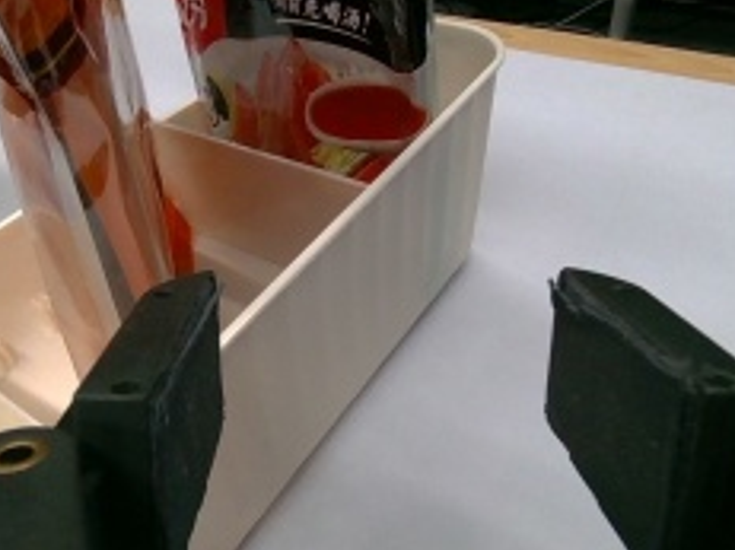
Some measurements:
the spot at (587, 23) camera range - 1.92 m.
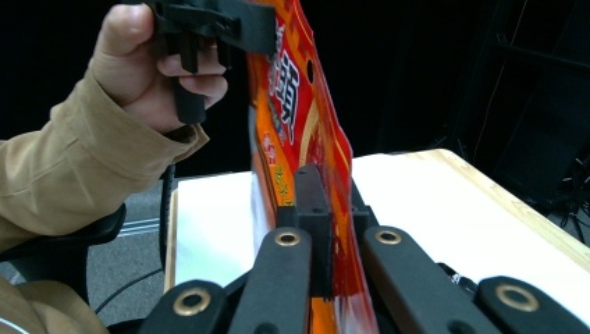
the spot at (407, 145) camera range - 1.58 m.
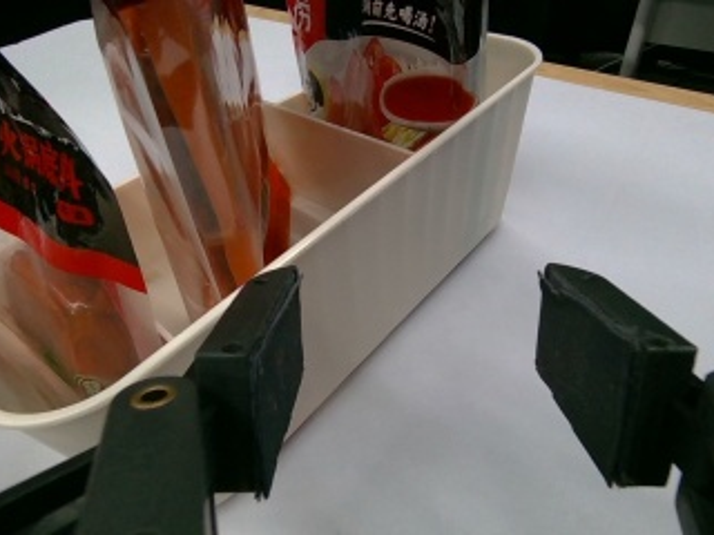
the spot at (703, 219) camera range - 0.25 m.
